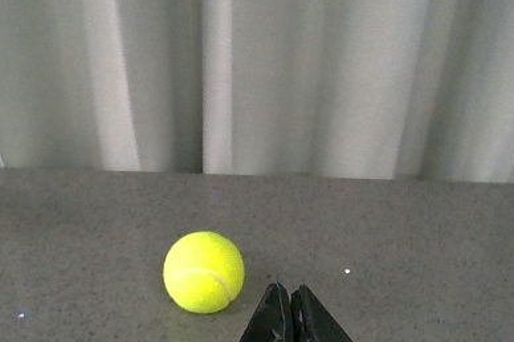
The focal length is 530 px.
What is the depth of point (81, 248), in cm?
52.9
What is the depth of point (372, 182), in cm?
66.3
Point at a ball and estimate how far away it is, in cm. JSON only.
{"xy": [204, 267], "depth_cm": 42.5}
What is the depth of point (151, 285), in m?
0.486
